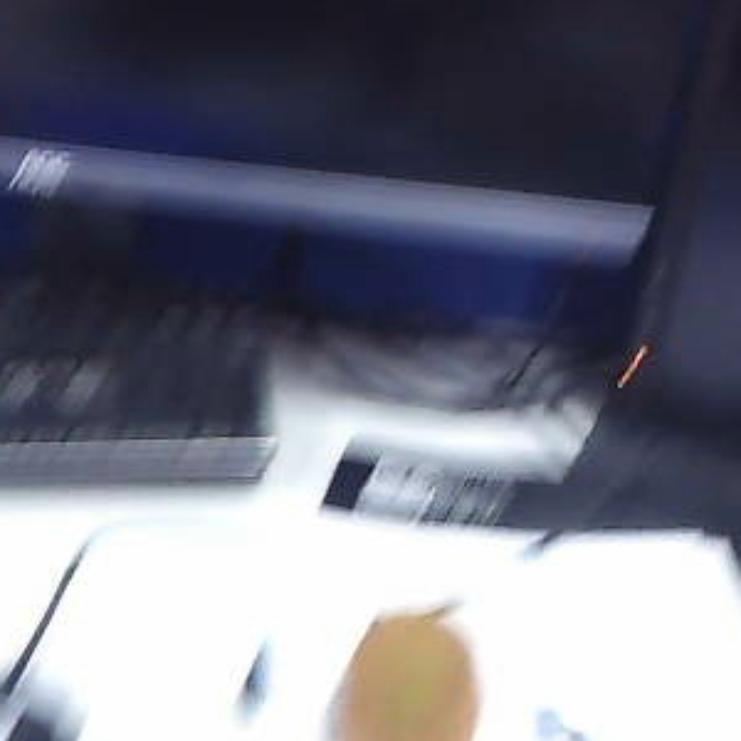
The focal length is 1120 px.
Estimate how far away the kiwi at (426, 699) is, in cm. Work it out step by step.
True span ≈ 5.0 cm
Edges: (346, 667), (476, 719)
Apparent span = √((476 - 346)² + (719 - 667)²) = 140 px
Depth = focal length · true span / apparent span = 1120 · 5.0 / 140 = 40.0 cm
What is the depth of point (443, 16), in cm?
50.3
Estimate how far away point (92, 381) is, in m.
0.594
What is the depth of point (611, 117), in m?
0.523
